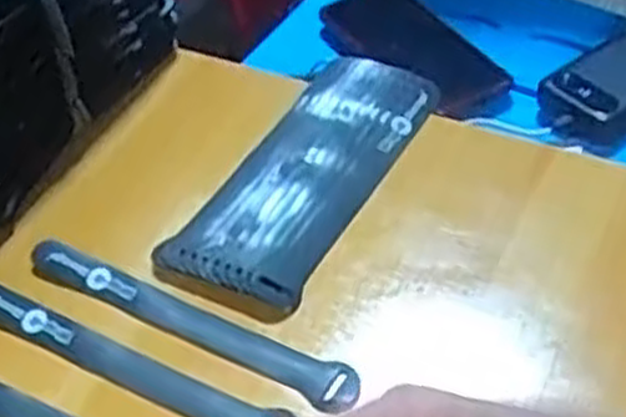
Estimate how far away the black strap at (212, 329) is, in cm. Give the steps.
Edge pixels: (36, 247), (357, 400)
Real size ≈ 18.5 cm
Apparent size = sqrt((357 - 36)^2 + (400 - 247)^2) = 356 px
Focal length ≈ 950 px
Distance from the camera = focal length * real size / apparent size = 950 * 18.5 / 356 = 49.4 cm
